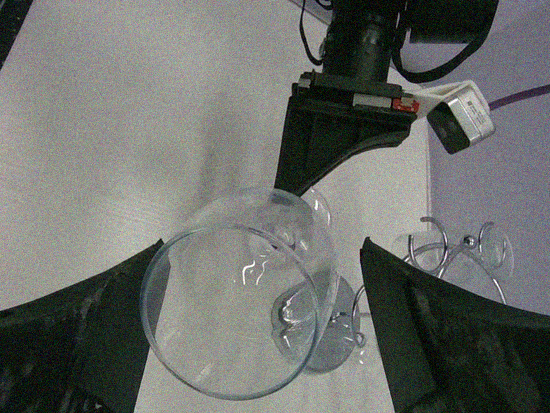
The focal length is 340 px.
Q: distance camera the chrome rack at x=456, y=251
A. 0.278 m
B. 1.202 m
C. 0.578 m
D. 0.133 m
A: A.
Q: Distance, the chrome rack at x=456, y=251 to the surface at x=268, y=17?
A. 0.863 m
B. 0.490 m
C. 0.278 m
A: B.
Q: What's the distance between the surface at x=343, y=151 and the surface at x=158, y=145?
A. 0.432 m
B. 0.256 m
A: B.
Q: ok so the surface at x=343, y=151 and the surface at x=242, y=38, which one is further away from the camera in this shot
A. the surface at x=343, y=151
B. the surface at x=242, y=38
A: B.
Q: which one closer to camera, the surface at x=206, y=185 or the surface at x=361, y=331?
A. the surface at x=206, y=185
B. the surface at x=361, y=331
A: A.
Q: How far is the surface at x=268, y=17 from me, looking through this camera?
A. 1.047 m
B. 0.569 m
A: B.
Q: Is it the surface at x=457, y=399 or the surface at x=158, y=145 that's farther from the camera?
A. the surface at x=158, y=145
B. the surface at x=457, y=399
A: A.
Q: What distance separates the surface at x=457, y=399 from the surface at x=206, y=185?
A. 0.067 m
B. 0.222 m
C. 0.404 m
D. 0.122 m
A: C.
